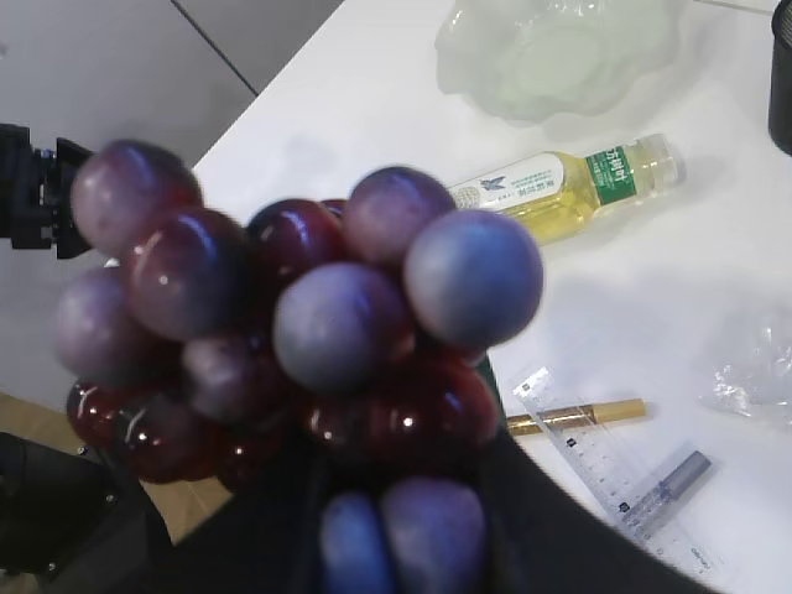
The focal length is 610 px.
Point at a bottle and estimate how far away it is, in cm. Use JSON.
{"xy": [553, 192], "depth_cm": 47.0}
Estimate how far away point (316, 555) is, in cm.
7.0
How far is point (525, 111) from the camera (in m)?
0.58
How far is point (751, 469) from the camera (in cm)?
37.6
